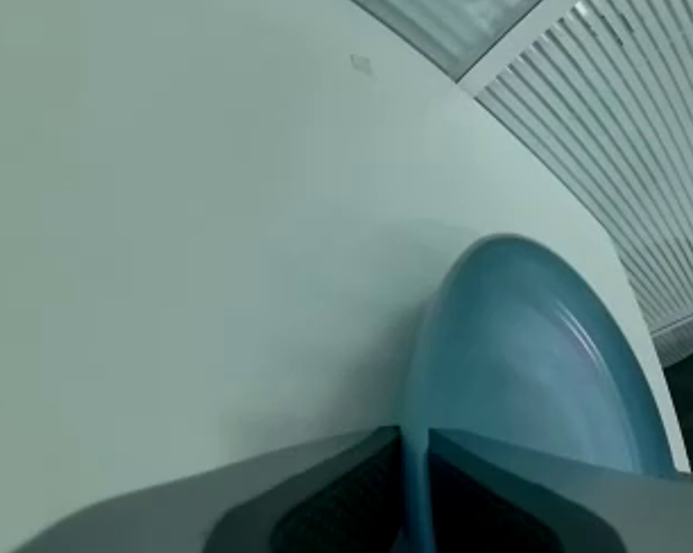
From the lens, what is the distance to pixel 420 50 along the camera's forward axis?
0.383m

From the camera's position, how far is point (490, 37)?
0.350m

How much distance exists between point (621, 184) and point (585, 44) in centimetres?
28.0

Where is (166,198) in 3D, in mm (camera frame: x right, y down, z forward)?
(-64, -27, 115)

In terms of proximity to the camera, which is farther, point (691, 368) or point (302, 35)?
point (691, 368)

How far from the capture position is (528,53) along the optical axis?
35.1 cm

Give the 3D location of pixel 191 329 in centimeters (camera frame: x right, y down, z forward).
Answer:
(-4.7, 1.6, 10.1)

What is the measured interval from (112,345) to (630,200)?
73.9cm

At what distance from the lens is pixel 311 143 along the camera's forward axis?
6.69 inches

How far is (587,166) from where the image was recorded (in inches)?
18.28

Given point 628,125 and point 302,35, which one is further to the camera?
point 628,125

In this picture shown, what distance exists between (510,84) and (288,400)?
477 mm

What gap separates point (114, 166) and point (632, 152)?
65.4 cm

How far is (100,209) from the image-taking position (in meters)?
0.100

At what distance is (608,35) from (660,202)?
1.228 ft

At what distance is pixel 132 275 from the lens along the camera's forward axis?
9.8 cm

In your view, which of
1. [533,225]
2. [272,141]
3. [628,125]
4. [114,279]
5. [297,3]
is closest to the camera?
[114,279]

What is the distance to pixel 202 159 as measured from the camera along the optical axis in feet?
0.426

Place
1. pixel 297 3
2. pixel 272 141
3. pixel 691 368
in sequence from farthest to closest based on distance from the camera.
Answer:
pixel 691 368
pixel 297 3
pixel 272 141

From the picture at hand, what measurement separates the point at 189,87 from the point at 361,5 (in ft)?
1.070

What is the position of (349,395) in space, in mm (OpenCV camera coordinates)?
(1, 43, 120)

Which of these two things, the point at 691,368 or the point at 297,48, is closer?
the point at 297,48

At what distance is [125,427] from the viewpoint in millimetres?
80
